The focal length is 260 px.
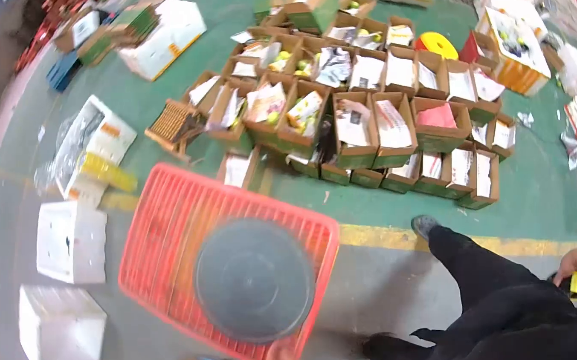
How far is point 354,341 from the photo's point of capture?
0.969 metres

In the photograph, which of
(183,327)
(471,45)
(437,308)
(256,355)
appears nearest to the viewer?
(256,355)

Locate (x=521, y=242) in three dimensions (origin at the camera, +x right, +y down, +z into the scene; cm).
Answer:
(126.8, 32.9, 98.5)

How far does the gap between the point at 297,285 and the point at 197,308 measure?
10.46 inches

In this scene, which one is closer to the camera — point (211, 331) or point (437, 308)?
point (211, 331)

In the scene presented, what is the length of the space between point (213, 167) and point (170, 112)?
0.404 m

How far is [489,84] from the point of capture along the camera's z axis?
2.919 ft

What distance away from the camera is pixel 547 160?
42.94 inches

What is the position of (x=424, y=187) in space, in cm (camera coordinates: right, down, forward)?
(62.7, 2.7, 109.7)

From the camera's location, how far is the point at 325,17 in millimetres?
1022

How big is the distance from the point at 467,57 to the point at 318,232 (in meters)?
1.482

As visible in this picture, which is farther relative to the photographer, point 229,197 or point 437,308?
point 437,308

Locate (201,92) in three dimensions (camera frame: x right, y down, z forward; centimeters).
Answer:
(-49.5, -48.2, 133.9)

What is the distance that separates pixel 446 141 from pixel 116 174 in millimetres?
1742

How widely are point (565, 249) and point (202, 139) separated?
2386 millimetres

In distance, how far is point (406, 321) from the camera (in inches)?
37.63

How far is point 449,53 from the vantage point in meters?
1.275

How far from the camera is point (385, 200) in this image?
46.57 inches

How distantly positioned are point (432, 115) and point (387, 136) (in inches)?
8.32

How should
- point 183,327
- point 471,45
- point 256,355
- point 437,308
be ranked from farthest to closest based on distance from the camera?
point 471,45
point 437,308
point 183,327
point 256,355

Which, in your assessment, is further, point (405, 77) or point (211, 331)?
point (405, 77)

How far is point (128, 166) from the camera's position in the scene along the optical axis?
1.485 m

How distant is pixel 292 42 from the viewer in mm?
1061
